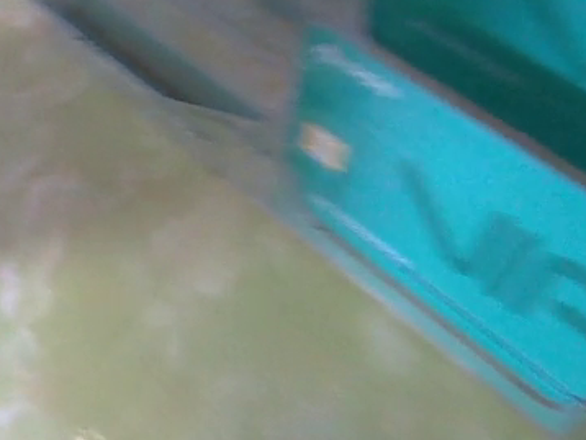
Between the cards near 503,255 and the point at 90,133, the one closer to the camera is the cards near 503,255.
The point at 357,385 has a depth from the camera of 15.2 centimeters.
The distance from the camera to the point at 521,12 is 11.7 centimeters.
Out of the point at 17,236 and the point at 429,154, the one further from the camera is the point at 17,236.
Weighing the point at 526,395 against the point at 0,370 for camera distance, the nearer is the point at 526,395.
